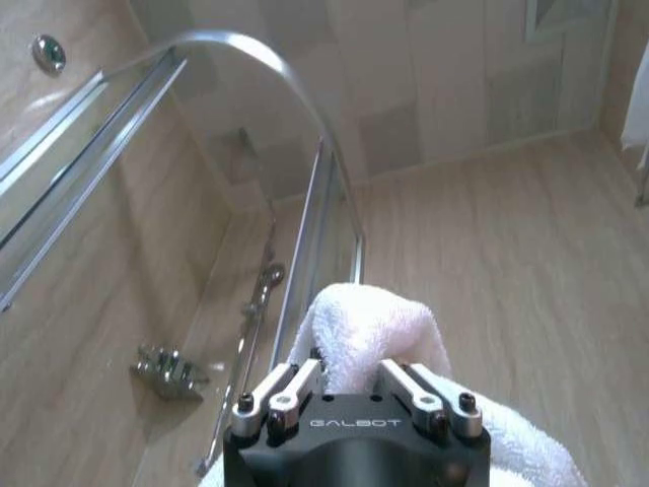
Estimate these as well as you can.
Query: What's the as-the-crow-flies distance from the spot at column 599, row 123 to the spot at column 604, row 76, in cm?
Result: 16.5 centimeters
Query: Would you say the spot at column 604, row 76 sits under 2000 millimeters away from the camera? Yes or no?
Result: yes
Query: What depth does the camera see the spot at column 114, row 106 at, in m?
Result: 1.335 meters
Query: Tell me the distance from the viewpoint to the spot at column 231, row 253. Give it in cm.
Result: 191.1 centimeters
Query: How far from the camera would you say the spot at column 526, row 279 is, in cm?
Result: 124.9 centimeters
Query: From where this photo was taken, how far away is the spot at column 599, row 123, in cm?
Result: 153.5 centimeters
